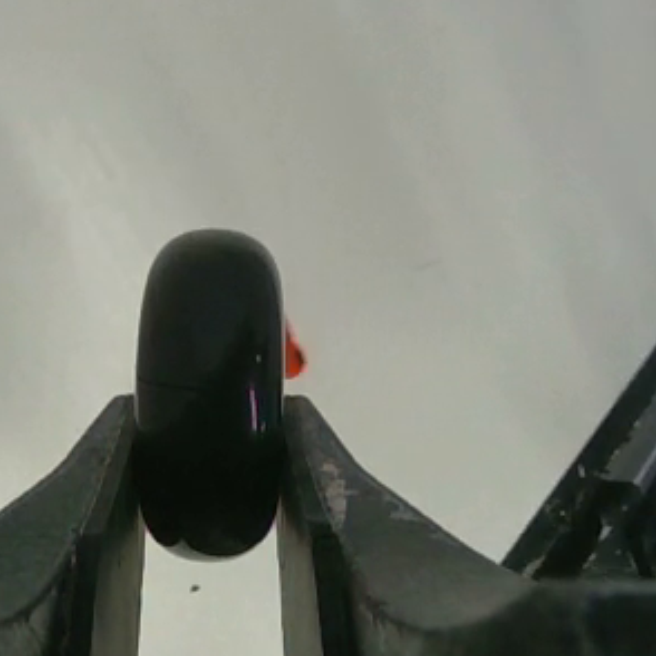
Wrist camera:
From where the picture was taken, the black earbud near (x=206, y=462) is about 12 cm away.
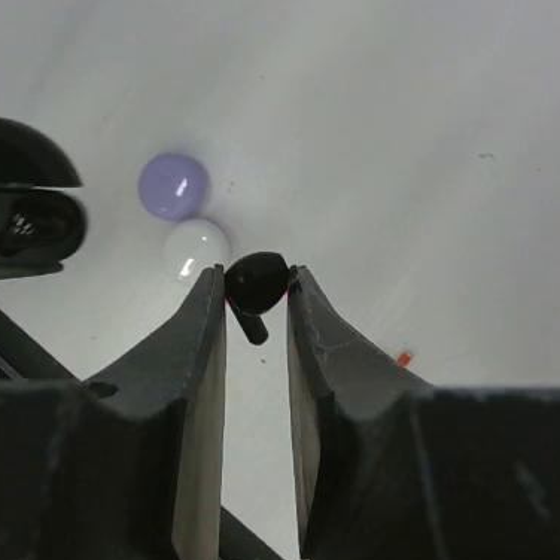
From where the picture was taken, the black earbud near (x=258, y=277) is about 14 cm away.
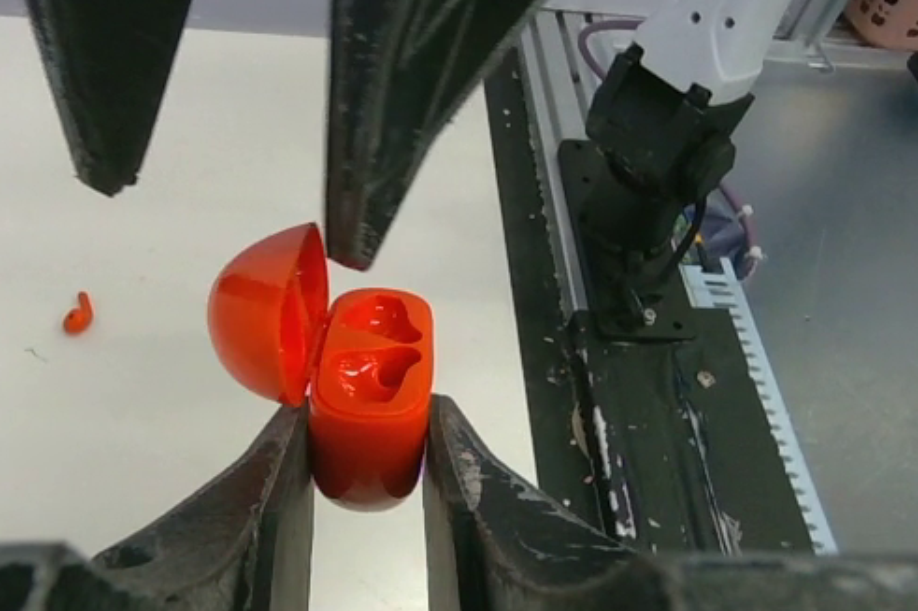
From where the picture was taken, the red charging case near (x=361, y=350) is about 13 cm away.
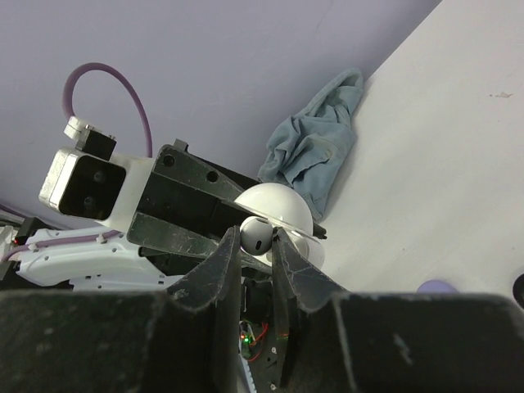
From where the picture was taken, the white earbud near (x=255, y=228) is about 13 cm away.
